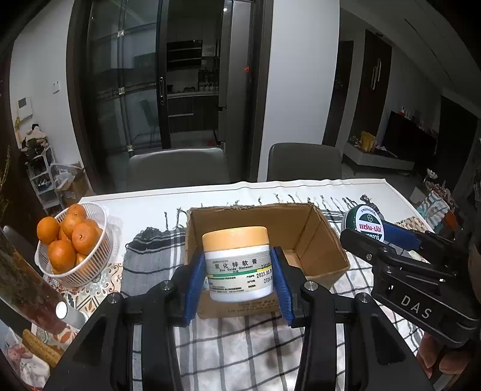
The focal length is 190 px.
Operator: Quick one: depth of the cardboard box at 299,228? In centimetres, please. Roughly is fine. Number only.
Robot: 37
Operator: Compute the depth of the yellow lid at 244,236 in camera coordinates. In centimetres, please. Roughly is fine. Number only.
Robot: 10
Operator: Teleop here, how wide is the yellow lid at 244,236 so I can set the jaws? In centimetres, please. Roughly is fine. Number only.
Robot: 1
Operator: How far is the yellow lid at 244,236 from the cardboard box at 299,228? In centimetres, please. Roughly is fine. Number only.
Robot: 30
